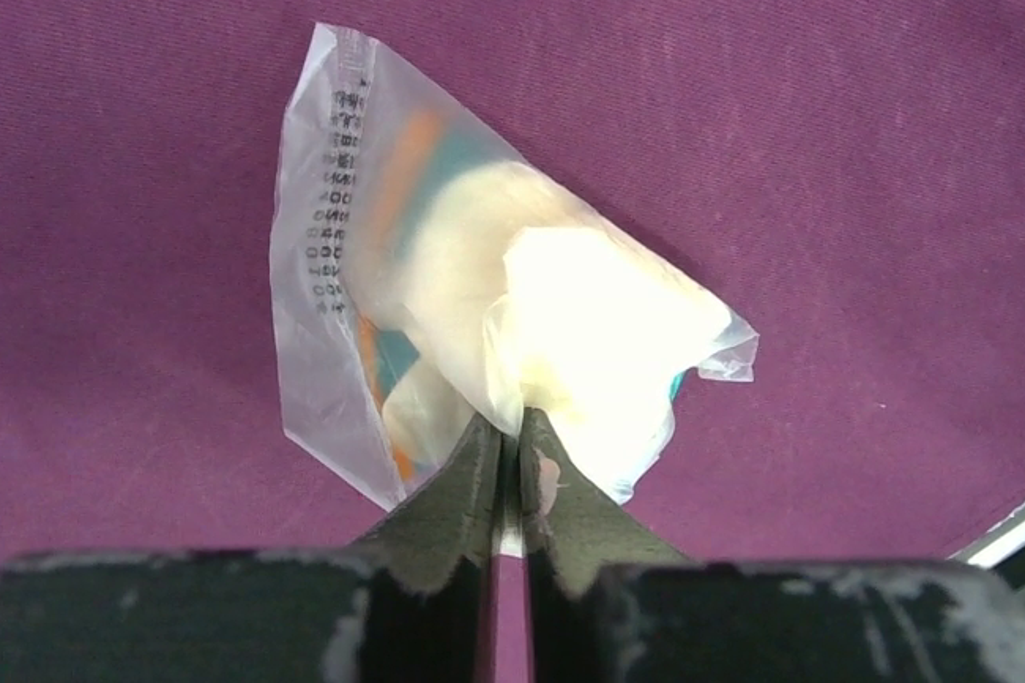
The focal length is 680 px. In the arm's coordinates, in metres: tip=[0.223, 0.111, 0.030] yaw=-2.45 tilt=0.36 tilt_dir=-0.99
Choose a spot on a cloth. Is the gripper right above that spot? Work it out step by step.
Cloth: pixel (874, 131)
Going straight down, the gripper lands at: (508, 369)
Gap right in the image ≈ 0.079 m
Gap up in the image ≈ 0.056 m
Image right, in the arm's axes = (cos(yaw), sin(yaw)) = (cos(-2.45), sin(-2.45)) = (-0.770, -0.638)
Image up, in the arm's axes = (-sin(yaw), cos(yaw)) = (0.638, -0.770)
Move = gap right · image right + gap up · image up = 0.079 · (-0.770, -0.638) + 0.056 · (0.638, -0.770) = (-0.025, -0.094) m
New position = tip + move = (0.223, 0.111) + (-0.025, -0.094) = (0.198, 0.017) m
Length of the move = √((-0.025)² + (-0.094)²) = 0.097 m
Lined up (within 0.02 m)? 0.097 ≥ 0.02, so no
